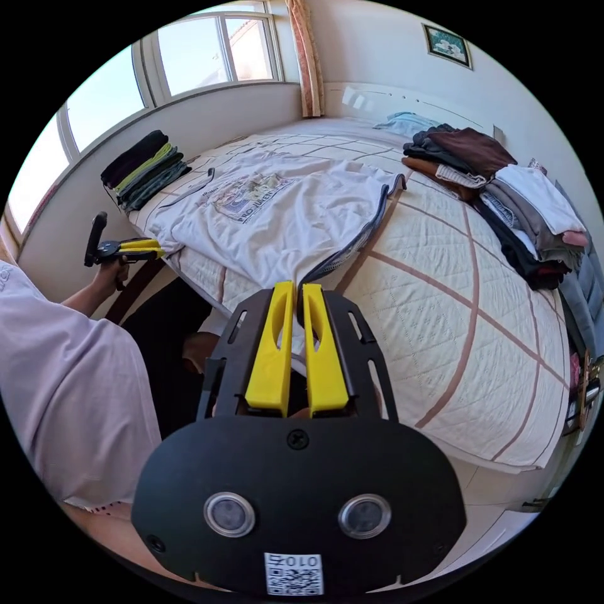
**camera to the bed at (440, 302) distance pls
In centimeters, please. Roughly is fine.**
approximately 21cm

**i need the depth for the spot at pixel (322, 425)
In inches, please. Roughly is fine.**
approximately 2in

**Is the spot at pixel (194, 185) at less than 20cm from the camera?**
no

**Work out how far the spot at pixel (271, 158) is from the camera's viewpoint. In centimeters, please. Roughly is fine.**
approximately 49cm

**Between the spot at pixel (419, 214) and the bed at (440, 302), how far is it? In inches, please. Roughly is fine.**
approximately 9in

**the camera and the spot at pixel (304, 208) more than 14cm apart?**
yes

